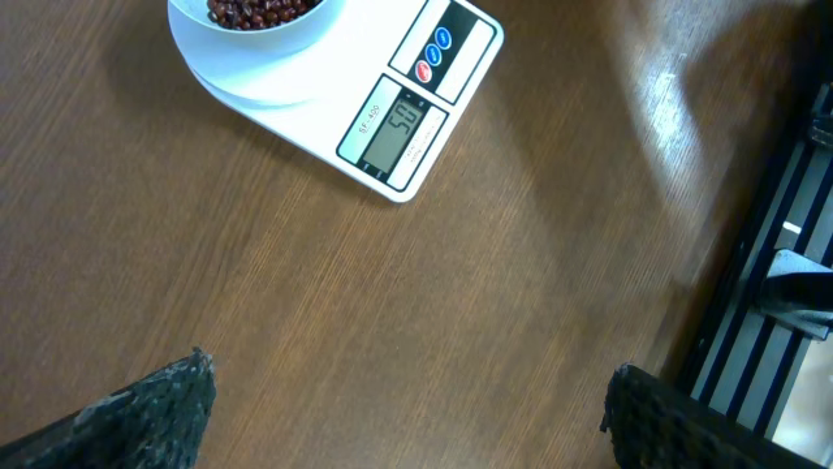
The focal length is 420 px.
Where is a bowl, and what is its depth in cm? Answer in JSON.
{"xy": [296, 34], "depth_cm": 25.2}
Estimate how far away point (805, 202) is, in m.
0.295
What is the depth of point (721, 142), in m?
0.317
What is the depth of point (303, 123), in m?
0.292
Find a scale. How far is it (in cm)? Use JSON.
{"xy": [362, 98], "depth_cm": 29.6}
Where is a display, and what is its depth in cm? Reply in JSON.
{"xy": [397, 129], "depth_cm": 29.8}
